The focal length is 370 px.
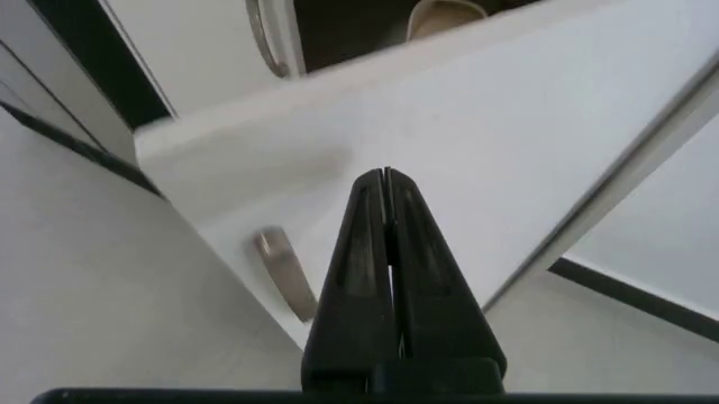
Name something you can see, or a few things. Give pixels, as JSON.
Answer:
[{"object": "handle", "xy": [287, 271]}]

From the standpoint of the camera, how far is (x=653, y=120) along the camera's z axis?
0.698ft

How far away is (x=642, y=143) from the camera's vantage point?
0.229 meters

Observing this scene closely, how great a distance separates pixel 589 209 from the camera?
283mm

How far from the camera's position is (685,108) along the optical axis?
0.199 m

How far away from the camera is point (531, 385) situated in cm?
76.9

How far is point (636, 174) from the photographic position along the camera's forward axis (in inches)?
9.46

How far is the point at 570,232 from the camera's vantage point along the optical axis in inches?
12.41

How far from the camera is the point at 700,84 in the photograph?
19.1cm
